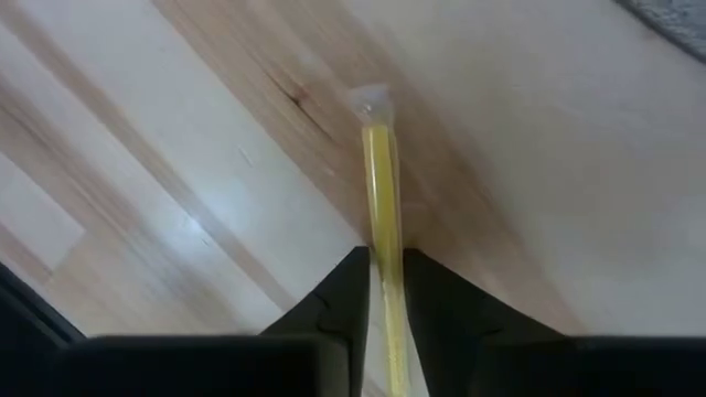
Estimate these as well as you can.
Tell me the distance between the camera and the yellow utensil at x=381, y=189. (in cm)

8.5 cm

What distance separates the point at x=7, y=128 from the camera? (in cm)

9.8 cm

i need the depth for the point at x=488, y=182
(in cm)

8.5 cm

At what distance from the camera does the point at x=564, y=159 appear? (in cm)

8.0 cm

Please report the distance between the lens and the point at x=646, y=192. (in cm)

7.9 cm

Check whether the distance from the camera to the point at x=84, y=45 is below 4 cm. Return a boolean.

false

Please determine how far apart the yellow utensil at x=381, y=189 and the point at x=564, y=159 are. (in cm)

4.2 cm

